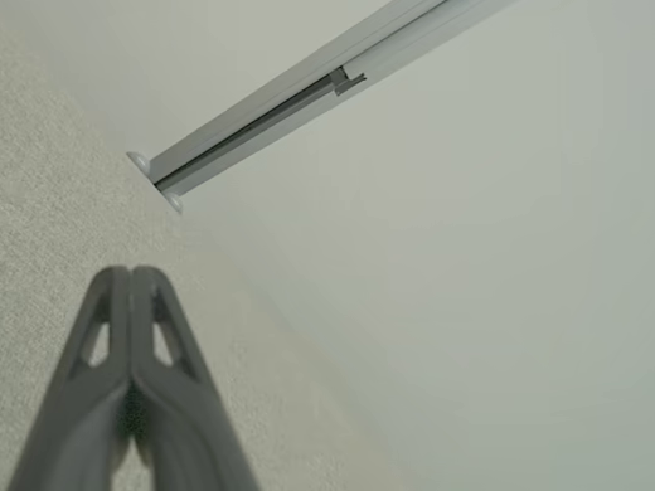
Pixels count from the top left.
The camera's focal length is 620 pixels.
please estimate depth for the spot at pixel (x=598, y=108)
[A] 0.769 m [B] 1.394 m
[A]
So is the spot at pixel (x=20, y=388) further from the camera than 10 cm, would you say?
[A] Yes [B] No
[A]
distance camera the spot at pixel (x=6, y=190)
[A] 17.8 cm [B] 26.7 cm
[B]
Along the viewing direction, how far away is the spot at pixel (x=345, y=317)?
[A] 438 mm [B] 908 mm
[B]
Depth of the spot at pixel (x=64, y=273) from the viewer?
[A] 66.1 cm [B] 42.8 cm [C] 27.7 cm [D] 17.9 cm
[C]
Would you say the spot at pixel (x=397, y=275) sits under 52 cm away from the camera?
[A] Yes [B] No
[B]
